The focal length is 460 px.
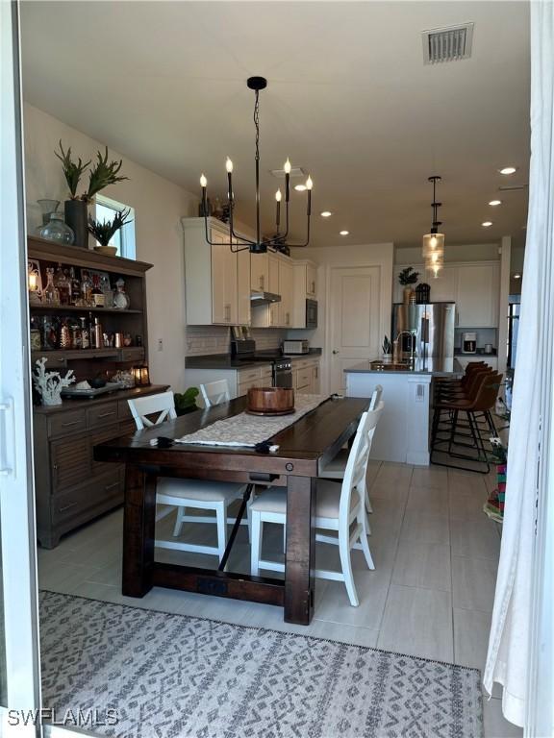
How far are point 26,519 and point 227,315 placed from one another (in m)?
3.80

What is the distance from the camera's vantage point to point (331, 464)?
275cm

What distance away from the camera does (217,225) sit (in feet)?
15.1

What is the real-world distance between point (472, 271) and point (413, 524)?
5.71 m

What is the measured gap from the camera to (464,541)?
2793 millimetres

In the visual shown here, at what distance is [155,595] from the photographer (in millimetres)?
2219

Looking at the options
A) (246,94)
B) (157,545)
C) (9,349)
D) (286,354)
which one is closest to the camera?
(9,349)

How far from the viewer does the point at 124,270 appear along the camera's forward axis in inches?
137

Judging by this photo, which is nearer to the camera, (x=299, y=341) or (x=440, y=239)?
(x=440, y=239)

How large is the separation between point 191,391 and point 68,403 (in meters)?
1.31

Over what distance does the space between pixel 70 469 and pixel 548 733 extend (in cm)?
258

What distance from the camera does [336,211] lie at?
548 centimetres

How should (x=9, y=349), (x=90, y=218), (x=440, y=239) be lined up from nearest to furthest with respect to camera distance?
(x=9, y=349) → (x=90, y=218) → (x=440, y=239)

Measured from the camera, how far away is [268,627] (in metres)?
1.97

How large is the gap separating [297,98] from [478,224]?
13.9ft

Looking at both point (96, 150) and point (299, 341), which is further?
point (299, 341)

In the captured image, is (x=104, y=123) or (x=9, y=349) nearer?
(x=9, y=349)

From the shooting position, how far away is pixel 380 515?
10.5ft

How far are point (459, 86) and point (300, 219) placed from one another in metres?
3.30

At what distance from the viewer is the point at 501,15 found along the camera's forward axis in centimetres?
210

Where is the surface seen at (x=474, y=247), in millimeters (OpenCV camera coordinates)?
(3307, -2036, 7746)

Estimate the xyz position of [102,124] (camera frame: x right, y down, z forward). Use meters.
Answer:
(-1.21, -1.69, 3.21)

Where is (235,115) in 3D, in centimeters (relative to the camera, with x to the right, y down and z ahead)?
(-28, -168, 306)
